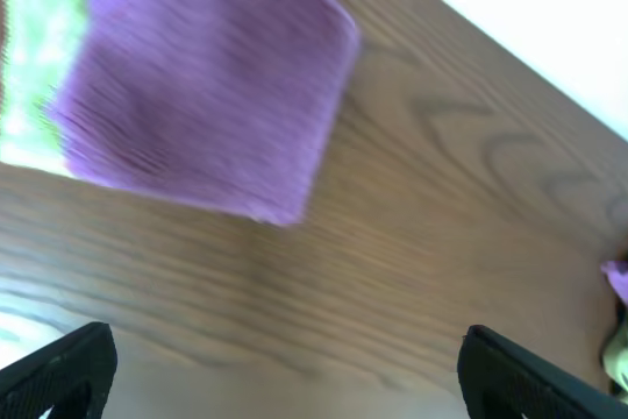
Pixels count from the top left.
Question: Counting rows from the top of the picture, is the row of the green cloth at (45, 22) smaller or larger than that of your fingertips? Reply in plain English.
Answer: The row number is smaller for the green cloth at (45, 22).

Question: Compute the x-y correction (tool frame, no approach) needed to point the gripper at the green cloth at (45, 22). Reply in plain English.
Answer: I'd say 0.119 m to the left and 0.074 m up.

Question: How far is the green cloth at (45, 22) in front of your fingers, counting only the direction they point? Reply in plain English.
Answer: Around 0.139 m to go.

